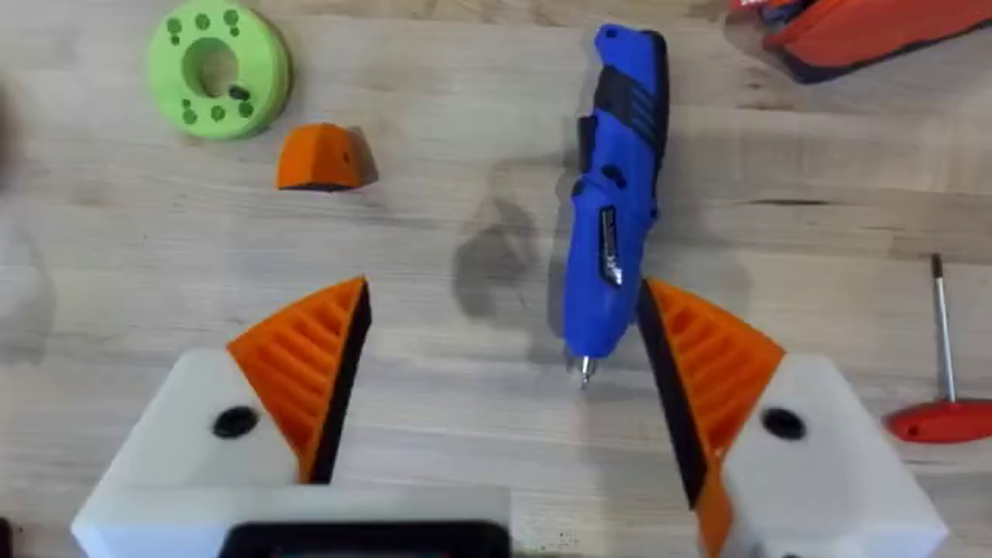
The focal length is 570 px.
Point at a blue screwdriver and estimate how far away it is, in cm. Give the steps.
Position in the image: (616, 202)
Edge pixels: (590, 371), (636, 30)
Span in pixels = √((636 − 590)² + (371 − 30)²) = 344 px
Actual span ≈ 21.2 cm
Depth = focal length × actual span ÷ span in pixels = 570 × 21.2 ÷ 344 = 35.1 cm
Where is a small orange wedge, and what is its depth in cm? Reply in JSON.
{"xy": [323, 158], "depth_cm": 31.8}
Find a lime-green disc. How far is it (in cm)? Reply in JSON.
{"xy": [217, 70], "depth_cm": 38.0}
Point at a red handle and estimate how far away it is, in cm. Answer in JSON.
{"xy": [949, 422], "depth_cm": 37.1}
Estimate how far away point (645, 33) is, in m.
0.33
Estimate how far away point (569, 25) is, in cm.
36.6
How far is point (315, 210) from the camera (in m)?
0.39
